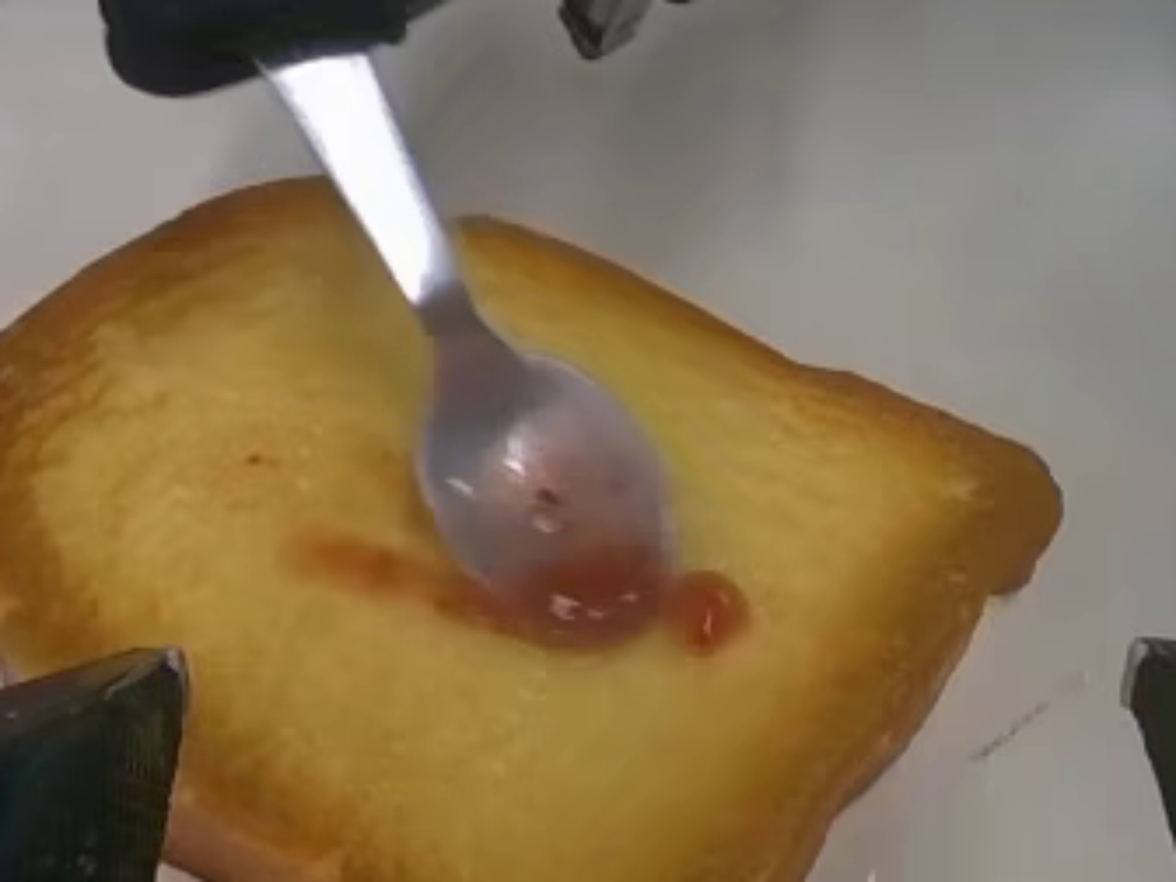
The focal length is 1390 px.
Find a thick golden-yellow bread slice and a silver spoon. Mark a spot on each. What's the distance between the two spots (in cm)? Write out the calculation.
Thick golden-yellow bread slice: pixel (558, 841), depth: about 15.1 cm
Silver spoon: pixel (540, 474), depth: about 16.5 cm
Offset in the image plane: about 4.1 cm
Depth offset = 16.5 - 15.1 = 1.4 cm
Total distance = sqrt(offset in the image plane^2 + depth offset^2) = sqrt(4.1^2 + 1.4^2) = 4.3 cm
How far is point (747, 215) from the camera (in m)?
0.25
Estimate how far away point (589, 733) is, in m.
0.16
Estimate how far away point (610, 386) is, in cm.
19.6
